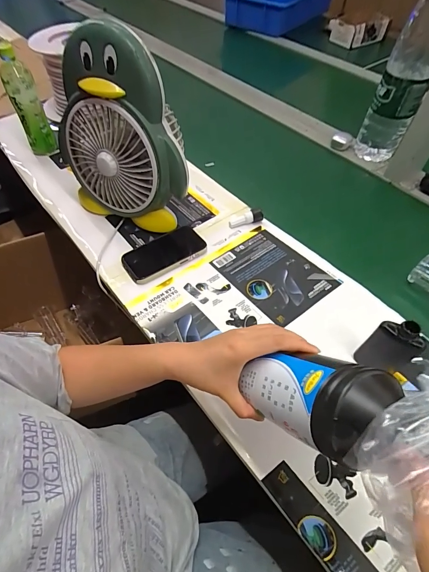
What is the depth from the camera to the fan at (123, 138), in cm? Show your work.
Opposite edges: (106, 17), (146, 231)
Actual size parallel to the image plane ≈ 38.2 cm
Apparent size = √((146 - 106)² + (231 - 17)²) = 218 px
Focal length ≈ 320 px
Depth = focal length · actual size / apparent size = 320 · 38.2 / 218 = 56.1 cm
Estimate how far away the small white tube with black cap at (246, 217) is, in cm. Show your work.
Opposite edges: (228, 222), (263, 214)
Actual size parallel to the image plane ≈ 7.0 cm
Apparent size = √((263 - 228)² + (222 - 214)²) = 36 px
Depth = focal length · actual size / apparent size = 320 · 7.0 / 36 = 62.2 cm
